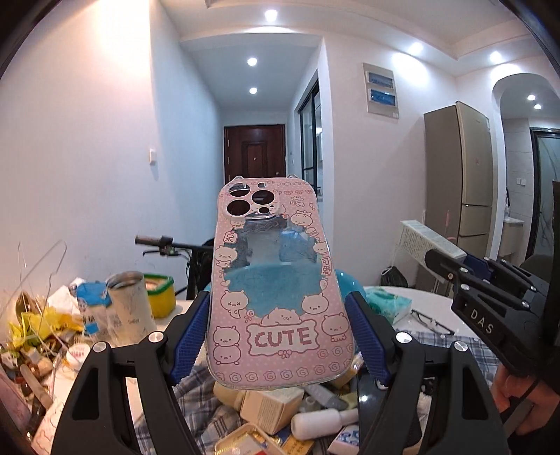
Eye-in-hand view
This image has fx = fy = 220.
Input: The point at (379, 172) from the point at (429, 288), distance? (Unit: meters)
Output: 1.144 meters
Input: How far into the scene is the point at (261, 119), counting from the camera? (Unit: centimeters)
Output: 367.7 centimeters
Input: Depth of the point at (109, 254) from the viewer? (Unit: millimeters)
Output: 737 millimeters
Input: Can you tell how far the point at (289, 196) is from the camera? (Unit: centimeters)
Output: 15.3 centimeters
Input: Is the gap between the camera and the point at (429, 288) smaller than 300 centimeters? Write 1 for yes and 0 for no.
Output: 1
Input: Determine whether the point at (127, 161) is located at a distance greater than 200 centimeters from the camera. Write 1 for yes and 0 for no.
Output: 0
